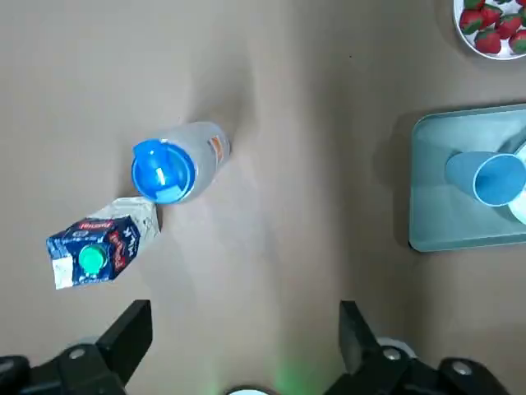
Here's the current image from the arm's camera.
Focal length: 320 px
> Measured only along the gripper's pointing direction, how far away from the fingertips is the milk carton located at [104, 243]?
0.246 meters
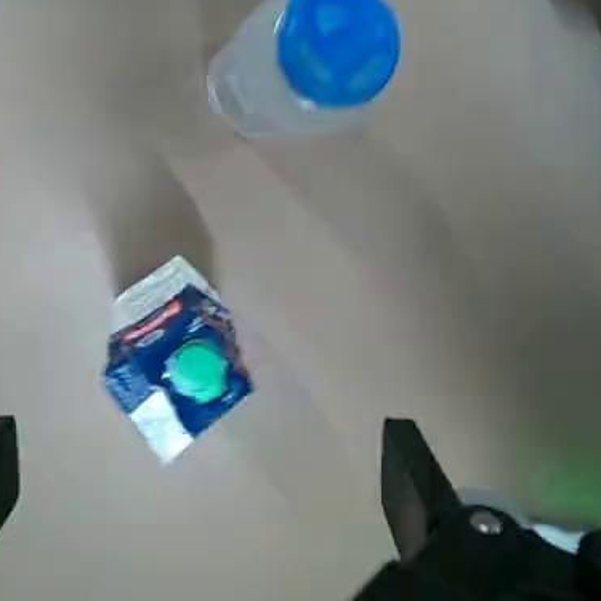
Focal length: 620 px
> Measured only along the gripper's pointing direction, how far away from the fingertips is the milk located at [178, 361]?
0.208 meters
